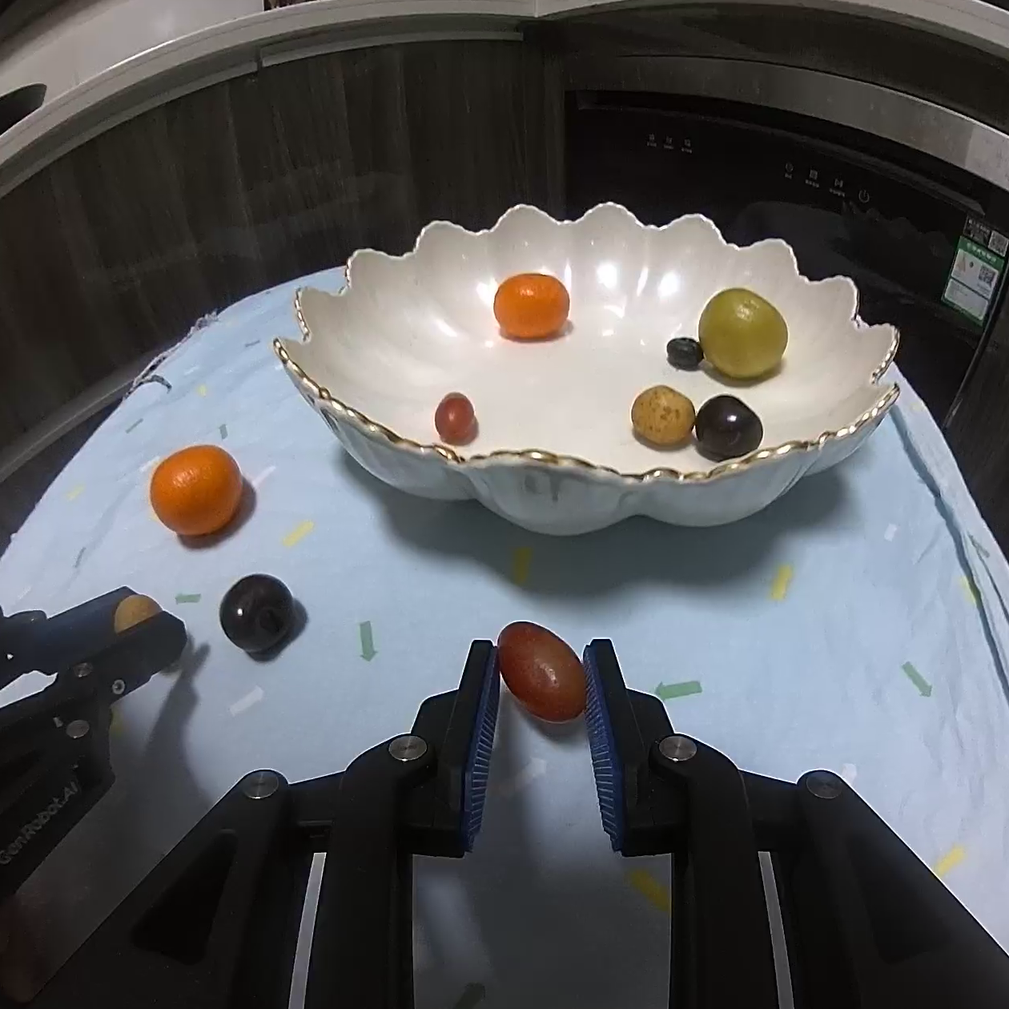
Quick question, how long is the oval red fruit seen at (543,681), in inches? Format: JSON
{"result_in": 1.1}
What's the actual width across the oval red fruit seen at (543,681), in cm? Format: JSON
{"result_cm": 1.8}
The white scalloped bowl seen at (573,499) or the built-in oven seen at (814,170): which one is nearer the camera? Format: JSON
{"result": "white scalloped bowl"}
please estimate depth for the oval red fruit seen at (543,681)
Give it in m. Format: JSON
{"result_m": 0.109}
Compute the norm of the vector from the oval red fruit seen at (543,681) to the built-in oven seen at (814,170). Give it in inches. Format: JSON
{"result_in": 19.3}
